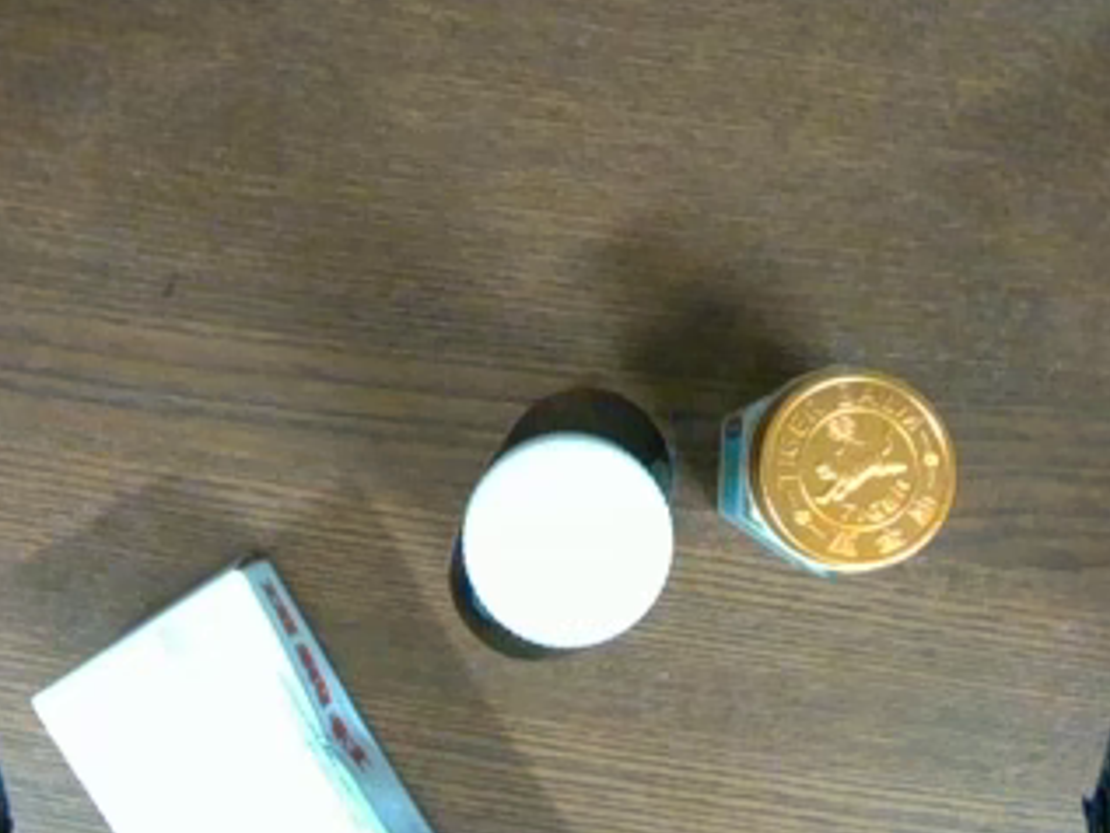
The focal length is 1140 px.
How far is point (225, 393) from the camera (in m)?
0.272
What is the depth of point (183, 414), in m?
0.272
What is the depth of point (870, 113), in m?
0.282
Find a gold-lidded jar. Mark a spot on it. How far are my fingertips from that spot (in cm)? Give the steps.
Where the fingertips would meet: pixel (550, 758), depth ~ 9.5 cm
Gold-lidded jar: pixel (842, 474), depth ~ 21.9 cm
Forward = object depth - fingertip depth = 21.9 - 9.5 = 12.4 cm
Right of the fingertips ~ 5.5 cm
Down from the fingertips ~ -1.1 cm
Total distance = sqrt(forward**2 + right**2 + down**2) = sqrt(12.4**2 + 5.5**2 + (-1.1)**2) = 13.6 cm
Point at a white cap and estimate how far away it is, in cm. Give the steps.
Pixel: (569, 516)
Opposite edges: (567, 435), (567, 649)
Size in the image = 649 - 435 = 214 px
Actual size ~ 3.2 cm
Distance from the camera = focal length * actual size / size in the image = 1140 * 3.2 / 214 = 17.0 cm
